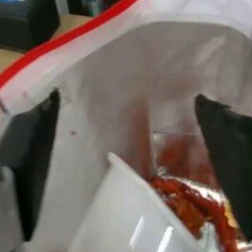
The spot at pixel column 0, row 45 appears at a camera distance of 687 mm.
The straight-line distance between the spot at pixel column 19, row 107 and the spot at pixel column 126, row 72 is 100 mm.
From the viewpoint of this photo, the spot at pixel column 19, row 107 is 188 mm away.
